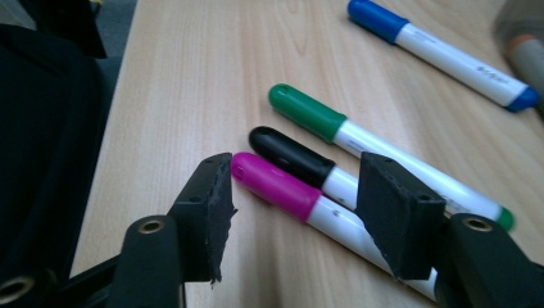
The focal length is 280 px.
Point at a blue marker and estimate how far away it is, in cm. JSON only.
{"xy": [504, 90], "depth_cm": 16.6}
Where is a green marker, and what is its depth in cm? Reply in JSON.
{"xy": [325, 122], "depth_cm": 15.0}
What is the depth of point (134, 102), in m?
0.173
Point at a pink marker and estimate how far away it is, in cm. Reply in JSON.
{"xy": [268, 182], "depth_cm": 13.4}
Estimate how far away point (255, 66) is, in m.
0.190
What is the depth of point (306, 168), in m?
0.138
